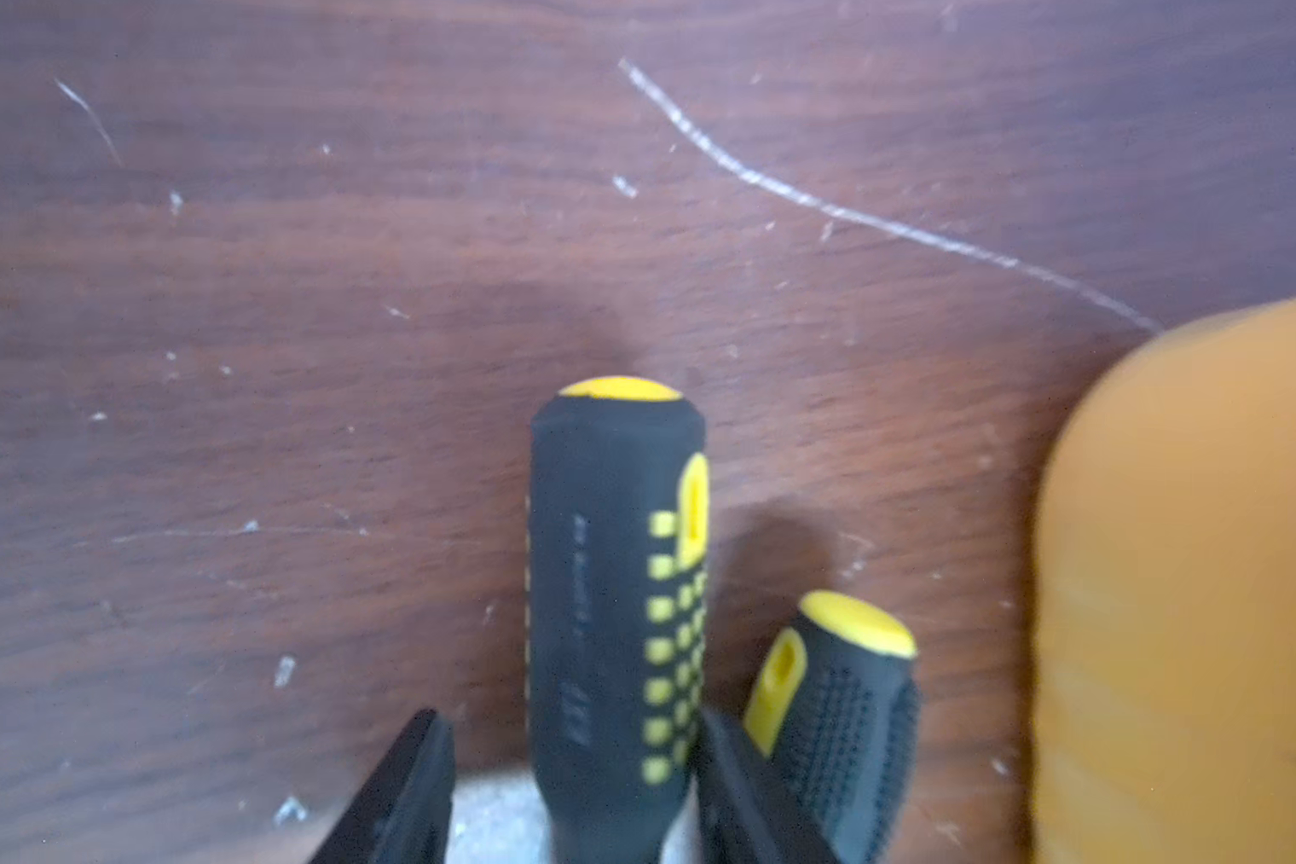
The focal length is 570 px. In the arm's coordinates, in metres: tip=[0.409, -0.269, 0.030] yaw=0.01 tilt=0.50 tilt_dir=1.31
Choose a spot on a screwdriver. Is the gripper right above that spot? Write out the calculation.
Screwdriver: pixel (613, 593)
Where the gripper would land: (567, 719)
Error right in the picture ≈ 0.004 m
Error up in the picture ≈ 0.025 m
Picture right, in the arm's axes = (cos(yaw), sin(yaw)) = (cos(0.01), sin(0.01)) = (1.000, 0.010)
Picture up, in the arm's axes = (-sin(yaw), cos(yaw)) = (-0.010, 1.000)
Move = error right × picture right + error up × picture up = 0.004 × (1.000, 0.010) + 0.025 × (-0.010, 1.000) = (0.004, 0.025) m
New position = tip + move = (0.409, -0.269) + (0.004, 0.025) = (0.413, -0.244) m
Length of the move = √(0.004² + 0.025²) = 0.025 m
Lined up (within 0.02 m)? 0.025 ≥ 0.02, so no
